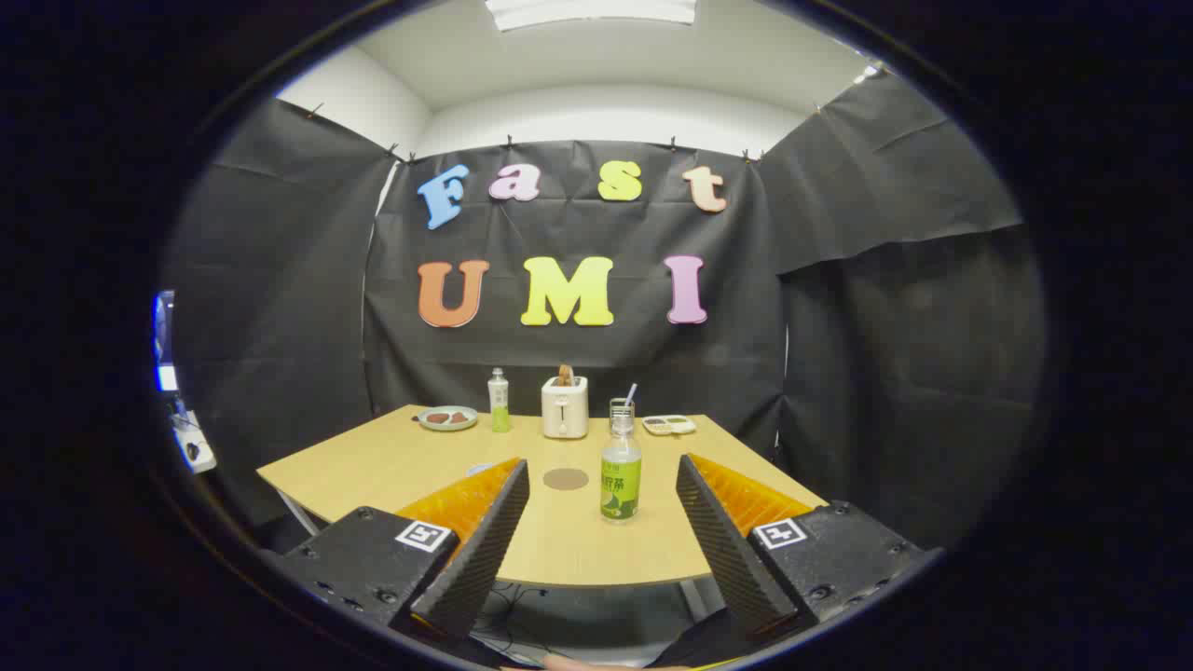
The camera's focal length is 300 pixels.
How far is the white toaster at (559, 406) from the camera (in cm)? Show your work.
Real span ≈ 12.7 cm
Opposite edges: (541, 406), (588, 406)
Span in the image = 588 - 541 = 47 px
Depth = focal length * real span / span in the image = 300 * 12.7 / 47 = 81.1 cm
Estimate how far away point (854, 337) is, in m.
0.751
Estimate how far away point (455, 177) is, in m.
1.084
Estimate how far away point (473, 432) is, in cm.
77.7
